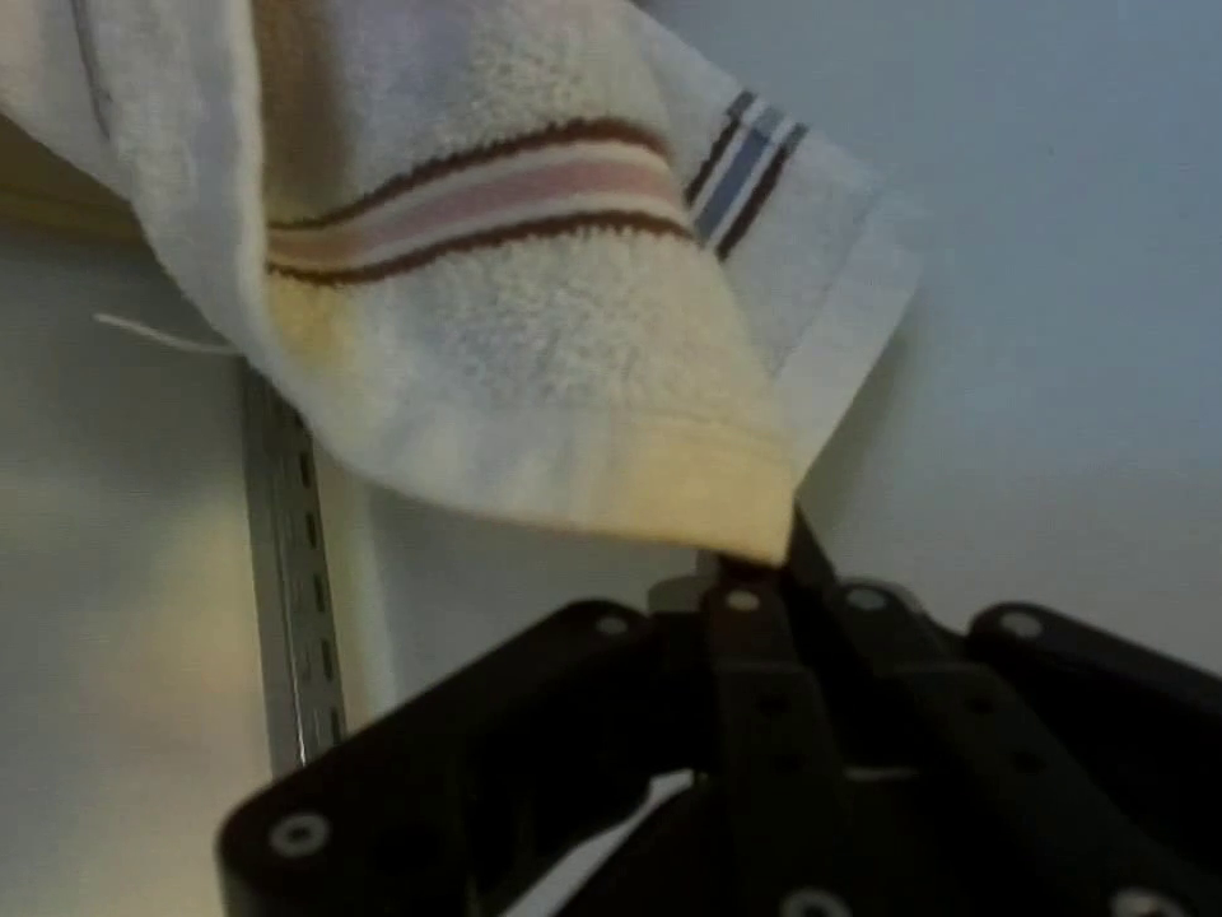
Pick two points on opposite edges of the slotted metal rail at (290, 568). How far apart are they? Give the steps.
Actual size ≈ 3.7 cm
Opposite edges: (254, 572), (327, 565)
Apparent size = √((327 - 254)² + (572 - 565)²) = 73 px
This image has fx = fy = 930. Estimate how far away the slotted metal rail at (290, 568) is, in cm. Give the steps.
Depth = focal length · actual size / apparent size = 930 · 3.7 / 73 = 47.1 cm
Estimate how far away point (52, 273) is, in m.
0.466
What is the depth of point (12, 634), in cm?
40.3
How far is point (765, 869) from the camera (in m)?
0.072
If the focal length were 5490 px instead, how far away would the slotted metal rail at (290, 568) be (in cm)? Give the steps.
Depth = focal length · actual size / apparent size = 5490 · 3.7 / 73 = 278.3 cm
